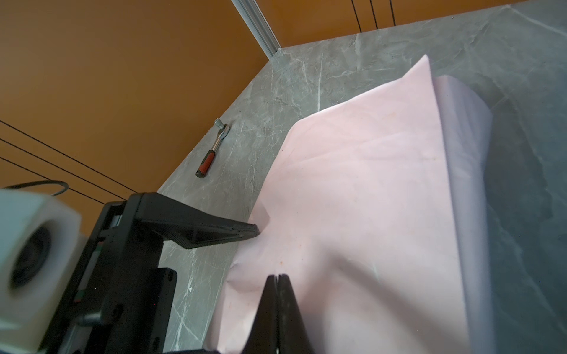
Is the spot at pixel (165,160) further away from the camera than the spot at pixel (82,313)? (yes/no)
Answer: yes
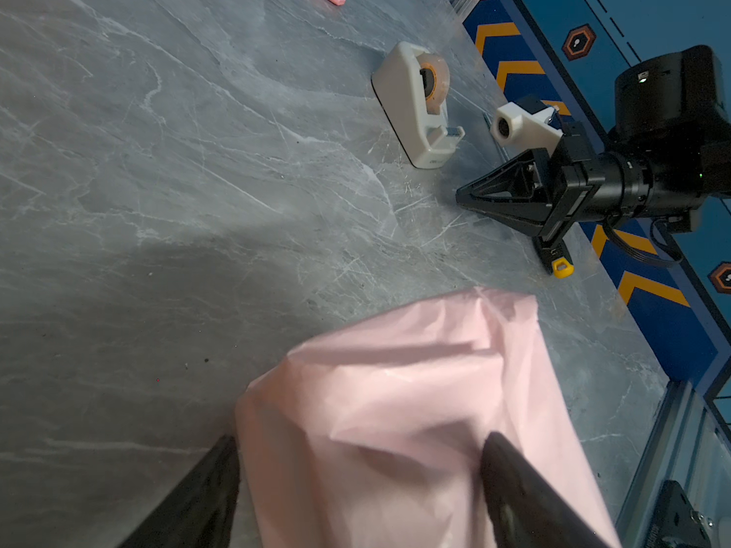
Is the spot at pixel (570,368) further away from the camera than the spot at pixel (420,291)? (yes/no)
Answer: yes
